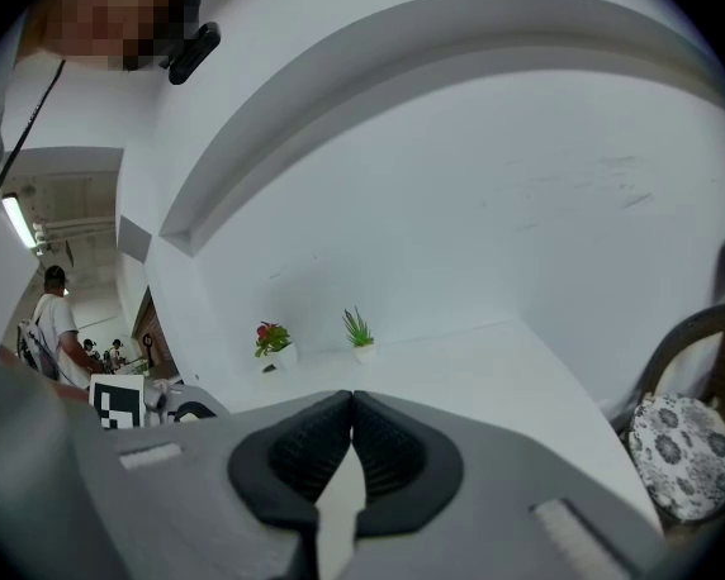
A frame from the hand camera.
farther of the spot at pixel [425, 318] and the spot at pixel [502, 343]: spot at pixel [425, 318]
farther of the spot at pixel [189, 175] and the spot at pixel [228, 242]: spot at pixel [228, 242]
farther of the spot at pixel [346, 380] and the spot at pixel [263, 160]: spot at pixel [263, 160]
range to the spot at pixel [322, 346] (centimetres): 58.5
